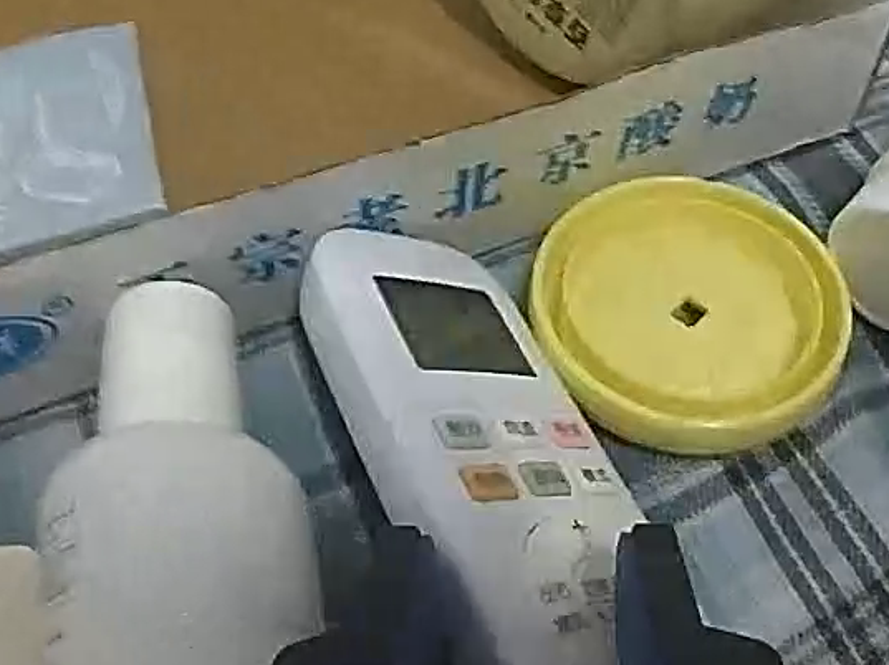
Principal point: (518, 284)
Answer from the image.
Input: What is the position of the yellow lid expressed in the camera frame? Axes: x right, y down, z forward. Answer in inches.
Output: (1.1, 0.1, 7.0)
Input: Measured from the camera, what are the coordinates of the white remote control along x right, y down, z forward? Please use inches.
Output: (-0.3, 0.7, 5.5)
